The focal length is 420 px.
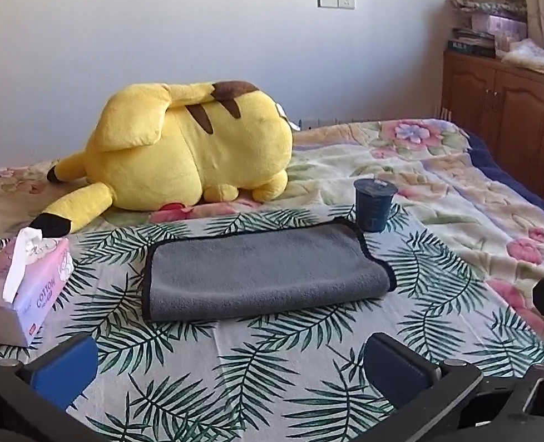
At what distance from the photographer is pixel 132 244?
0.562 m

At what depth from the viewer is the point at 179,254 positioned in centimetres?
53.0

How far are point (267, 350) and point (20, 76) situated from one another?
1.588m

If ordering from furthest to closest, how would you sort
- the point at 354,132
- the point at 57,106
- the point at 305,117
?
the point at 305,117, the point at 57,106, the point at 354,132

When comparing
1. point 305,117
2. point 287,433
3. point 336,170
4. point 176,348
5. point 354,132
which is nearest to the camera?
point 287,433

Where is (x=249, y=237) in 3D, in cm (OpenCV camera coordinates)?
(-3.1, 2.3, 57.2)

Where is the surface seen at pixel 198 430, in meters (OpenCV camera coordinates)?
(-0.057, 0.169, 0.302)

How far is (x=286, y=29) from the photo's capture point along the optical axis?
1.582m

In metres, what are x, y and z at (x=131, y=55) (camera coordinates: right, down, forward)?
(-0.542, -0.660, 1.484)

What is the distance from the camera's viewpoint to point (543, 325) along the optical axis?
435 mm

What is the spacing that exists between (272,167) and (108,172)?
0.941 feet

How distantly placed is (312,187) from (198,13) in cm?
107.6

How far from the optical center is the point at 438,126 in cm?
108.2

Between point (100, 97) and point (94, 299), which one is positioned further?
point (100, 97)

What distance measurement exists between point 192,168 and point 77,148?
3.774 feet

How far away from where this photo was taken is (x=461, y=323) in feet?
1.389

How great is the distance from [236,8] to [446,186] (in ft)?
3.749

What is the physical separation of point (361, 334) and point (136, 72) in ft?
4.796

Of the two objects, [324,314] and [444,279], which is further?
[444,279]

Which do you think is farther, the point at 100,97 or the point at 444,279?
the point at 100,97

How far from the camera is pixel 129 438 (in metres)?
0.287

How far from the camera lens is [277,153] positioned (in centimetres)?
73.3

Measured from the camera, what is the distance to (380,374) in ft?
0.400
